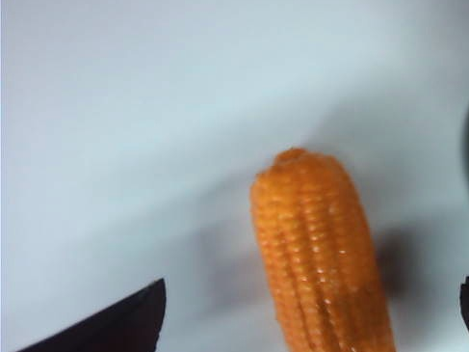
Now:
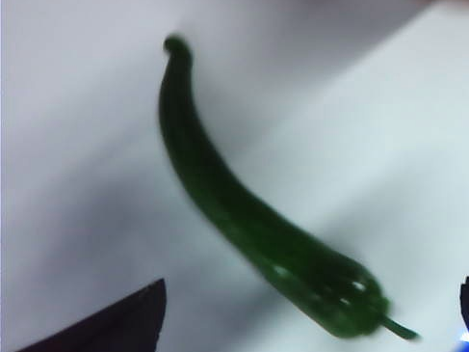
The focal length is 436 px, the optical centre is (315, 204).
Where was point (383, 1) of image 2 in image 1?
out of view
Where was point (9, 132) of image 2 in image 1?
[341, 118]
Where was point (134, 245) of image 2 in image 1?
[418, 234]
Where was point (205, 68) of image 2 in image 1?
out of view
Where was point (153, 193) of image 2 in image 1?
[443, 193]
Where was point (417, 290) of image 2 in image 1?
out of view
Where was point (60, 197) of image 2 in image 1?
[368, 178]
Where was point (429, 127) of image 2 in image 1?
out of view
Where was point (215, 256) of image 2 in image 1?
out of view
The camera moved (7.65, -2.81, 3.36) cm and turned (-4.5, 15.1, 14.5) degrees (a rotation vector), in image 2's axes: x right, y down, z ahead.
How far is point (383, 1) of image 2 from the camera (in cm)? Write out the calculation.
In image 1: out of view, so can't triangulate
Estimated depth ≈ 23.9 cm
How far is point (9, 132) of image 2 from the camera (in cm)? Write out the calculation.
In image 1: (341, 118)
Lens distortion: small
With the camera's turn undone = (341, 118) rotated by (4.5, -15.1, -14.5) degrees = (197, 90)
Parallax in x = 197 - 9 = 188 px
Pixels from centre = 197 - 315 = -118 px
Depth = (focal length × move right - pixels from centre × move ahead) / parallax = (436 × 7.65 - (-118) × 3.36) / 188 = (3335.4 - (-396.48)) / 188 = 3731.88 / 188 = 19.9 cm
